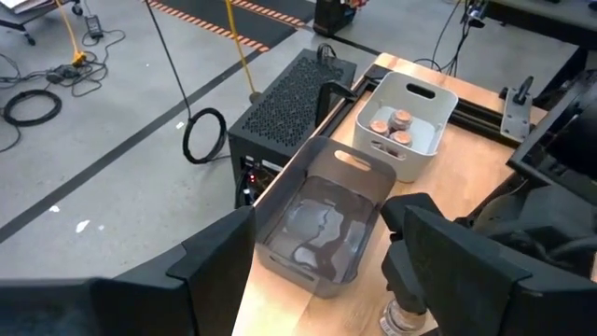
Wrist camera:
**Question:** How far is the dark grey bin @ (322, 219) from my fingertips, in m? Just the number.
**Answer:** 0.35

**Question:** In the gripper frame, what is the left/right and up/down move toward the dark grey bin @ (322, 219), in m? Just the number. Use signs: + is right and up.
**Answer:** [0.02, -0.17]

